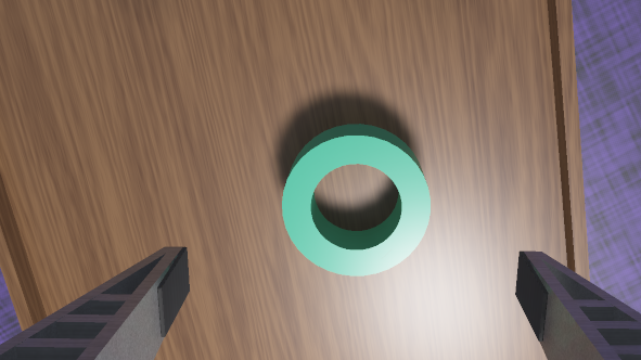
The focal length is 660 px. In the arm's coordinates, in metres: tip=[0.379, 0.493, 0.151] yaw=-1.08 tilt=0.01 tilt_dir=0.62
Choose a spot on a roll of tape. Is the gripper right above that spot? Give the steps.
Roll of tape: at (364, 243)
Going straight down, the gripper lands at: (354, 163)
Gap right in the picture ≈ 0.004 m
Gap up in the picture ≈ -0.026 m
Picture right, in the arm's axes = (cos(yaw), sin(yaw)) = (cos(-1.08), sin(-1.08)) = (0.471, -0.882)
Picture up, in the arm's axes = (-sin(yaw), cos(yaw)) = (0.882, 0.471)
Move = gap right × picture right + gap up × picture up = 0.004 × (0.471, -0.882) + (-0.026) × (0.882, 0.471) = (-0.021, -0.016) m
New position = tip + move = (0.379, 0.493) + (-0.021, -0.016) = (0.358, 0.477) m
Distance to move = √((-0.021)² + (-0.016)²) = 0.026 m
Lined up (within 0.02 m)? 0.026 ≥ 0.02, so no
